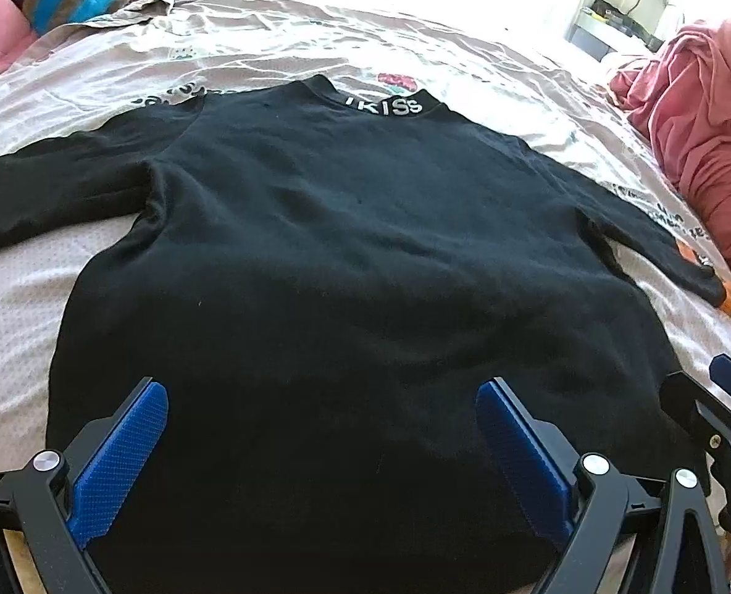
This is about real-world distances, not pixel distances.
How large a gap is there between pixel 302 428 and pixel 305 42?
22.22 inches

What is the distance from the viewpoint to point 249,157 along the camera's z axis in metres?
0.276

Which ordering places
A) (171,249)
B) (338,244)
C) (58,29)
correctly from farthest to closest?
(58,29) → (338,244) → (171,249)

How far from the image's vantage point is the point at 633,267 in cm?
31.9

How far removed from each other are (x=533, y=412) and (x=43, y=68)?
685 mm

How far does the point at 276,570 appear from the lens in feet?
0.431

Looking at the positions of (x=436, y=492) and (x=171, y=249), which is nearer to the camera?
(x=436, y=492)

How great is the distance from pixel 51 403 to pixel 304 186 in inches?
8.65

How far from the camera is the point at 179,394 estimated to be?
14.7cm

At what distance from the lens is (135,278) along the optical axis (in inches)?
6.48

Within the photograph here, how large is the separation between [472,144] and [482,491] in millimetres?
340

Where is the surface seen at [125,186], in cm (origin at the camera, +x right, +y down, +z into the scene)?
(-16.3, -7.5, 21.4)

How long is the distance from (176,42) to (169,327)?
19.77 inches

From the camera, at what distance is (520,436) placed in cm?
8.8

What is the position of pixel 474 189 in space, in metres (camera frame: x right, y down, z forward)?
(0.102, -0.096, 0.331)

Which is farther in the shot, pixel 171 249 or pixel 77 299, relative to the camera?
pixel 171 249

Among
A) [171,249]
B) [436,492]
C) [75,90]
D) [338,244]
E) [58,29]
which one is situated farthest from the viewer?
[58,29]

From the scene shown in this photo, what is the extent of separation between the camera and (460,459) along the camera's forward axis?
0.563 ft

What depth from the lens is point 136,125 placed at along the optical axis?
26.4 cm

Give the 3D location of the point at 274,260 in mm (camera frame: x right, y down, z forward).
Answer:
(-49, -19, 200)

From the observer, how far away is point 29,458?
0.120m

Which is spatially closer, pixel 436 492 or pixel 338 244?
pixel 436 492

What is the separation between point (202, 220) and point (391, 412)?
0.501 feet
